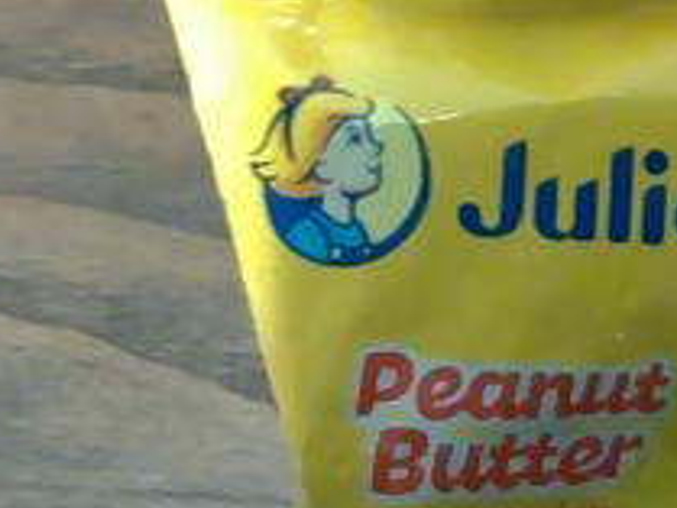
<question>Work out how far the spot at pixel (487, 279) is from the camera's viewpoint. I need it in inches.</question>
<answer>2.7 in</answer>
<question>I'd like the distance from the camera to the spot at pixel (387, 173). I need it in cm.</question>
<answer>6.9 cm</answer>
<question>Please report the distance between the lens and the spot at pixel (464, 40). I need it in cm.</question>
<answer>7.2 cm</answer>
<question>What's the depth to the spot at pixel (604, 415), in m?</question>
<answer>0.069 m</answer>
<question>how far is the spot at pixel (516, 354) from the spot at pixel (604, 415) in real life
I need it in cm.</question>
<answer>0.7 cm</answer>
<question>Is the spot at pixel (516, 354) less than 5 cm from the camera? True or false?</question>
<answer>false</answer>
